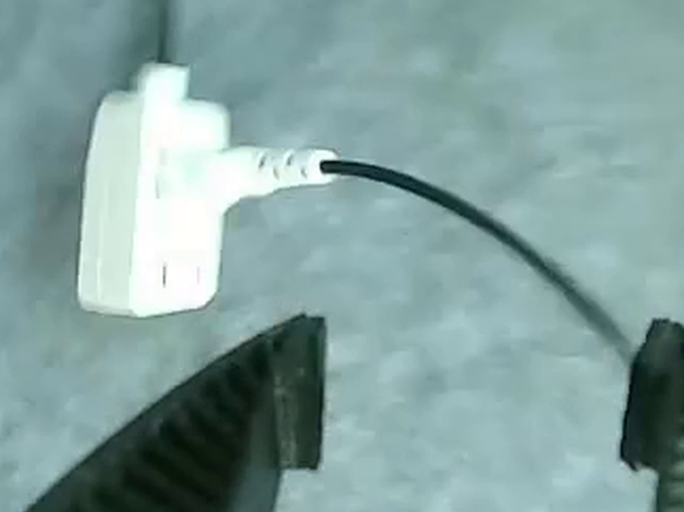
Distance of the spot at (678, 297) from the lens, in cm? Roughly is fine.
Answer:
27 centimetres
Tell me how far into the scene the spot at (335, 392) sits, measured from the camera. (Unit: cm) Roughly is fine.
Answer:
26 centimetres
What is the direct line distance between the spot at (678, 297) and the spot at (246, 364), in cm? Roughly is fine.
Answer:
19 centimetres
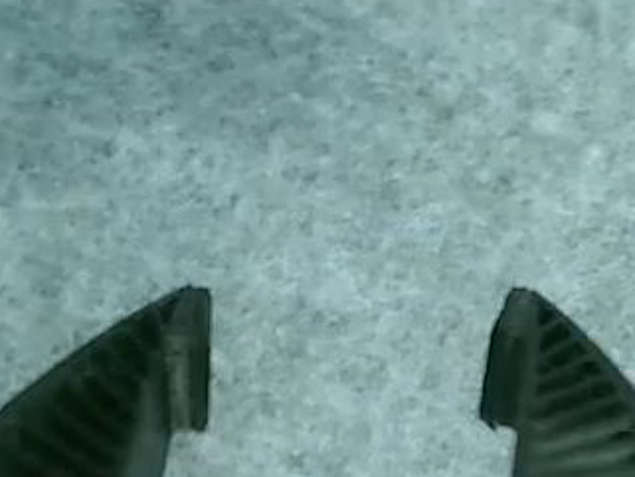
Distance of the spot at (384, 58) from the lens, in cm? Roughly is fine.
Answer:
15 centimetres
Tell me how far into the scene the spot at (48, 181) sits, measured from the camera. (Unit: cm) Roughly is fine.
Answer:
16 centimetres
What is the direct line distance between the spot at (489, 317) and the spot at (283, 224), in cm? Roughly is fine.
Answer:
4 centimetres
